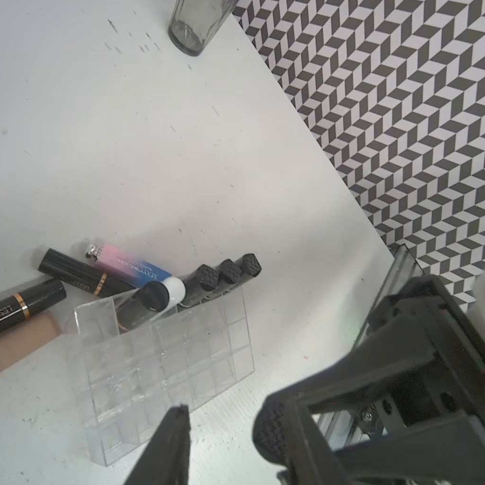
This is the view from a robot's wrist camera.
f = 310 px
Tell me the sideways distance I'd have to cover to line up with the organizer at [173, 362]. [cm] left 5.0
What's the forward offset of the organizer at [173, 362] from the fingertips along the tool axis? [cm] Just the number. 16.1
